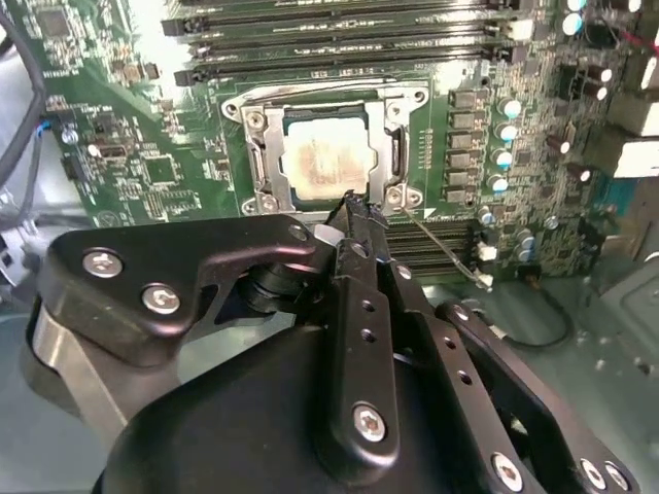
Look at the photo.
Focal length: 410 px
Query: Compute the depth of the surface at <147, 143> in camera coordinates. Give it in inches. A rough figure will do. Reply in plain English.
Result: The surface at <147, 143> has a depth from the camera of 8 inches.
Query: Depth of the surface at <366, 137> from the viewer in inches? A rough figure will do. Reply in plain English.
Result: The estimated depth of the surface at <366, 137> from the camera is 8 inches.
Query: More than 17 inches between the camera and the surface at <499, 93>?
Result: no
